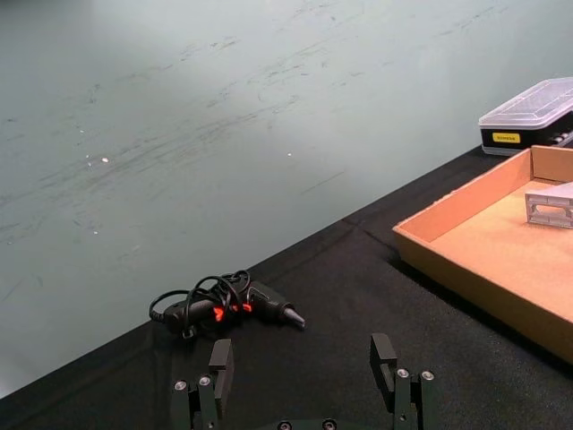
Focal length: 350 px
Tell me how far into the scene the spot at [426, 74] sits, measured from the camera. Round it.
Approximately 77 centimeters.
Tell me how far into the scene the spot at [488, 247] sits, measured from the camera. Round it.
Approximately 33 centimeters.
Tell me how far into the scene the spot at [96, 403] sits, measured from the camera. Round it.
Approximately 34 centimeters.
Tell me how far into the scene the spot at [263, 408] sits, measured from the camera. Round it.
Approximately 27 centimeters.
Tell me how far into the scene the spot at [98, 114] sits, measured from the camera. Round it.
Approximately 60 centimeters.
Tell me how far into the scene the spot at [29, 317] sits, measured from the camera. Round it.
Approximately 67 centimeters.
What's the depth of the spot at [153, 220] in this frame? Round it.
Approximately 68 centimeters.
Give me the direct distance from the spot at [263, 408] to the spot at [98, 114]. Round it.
Approximately 55 centimeters.
